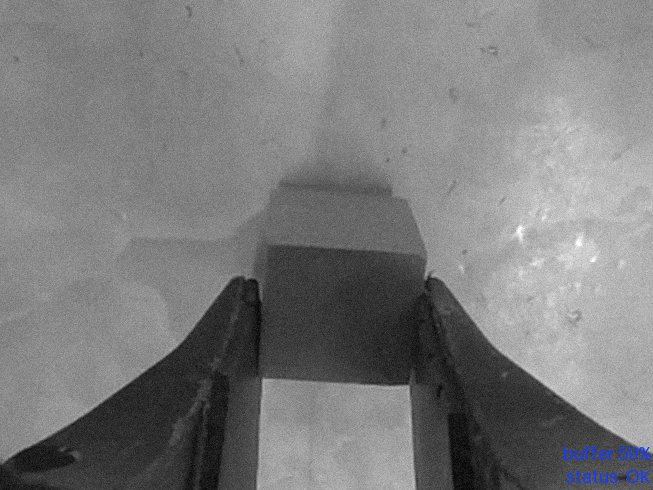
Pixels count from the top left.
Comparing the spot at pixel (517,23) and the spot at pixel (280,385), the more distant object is the spot at pixel (280,385).
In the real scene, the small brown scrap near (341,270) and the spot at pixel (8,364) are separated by 7.2 cm, point to point.
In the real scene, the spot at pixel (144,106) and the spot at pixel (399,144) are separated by 4.6 cm, point to point.
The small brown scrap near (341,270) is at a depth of 13.1 cm.
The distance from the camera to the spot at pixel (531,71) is 14.8 cm.
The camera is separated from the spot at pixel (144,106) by 14.4 cm.
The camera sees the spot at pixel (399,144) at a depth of 15.1 cm.
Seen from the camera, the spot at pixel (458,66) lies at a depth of 14.6 cm.
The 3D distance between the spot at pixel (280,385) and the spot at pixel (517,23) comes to 8.3 cm.
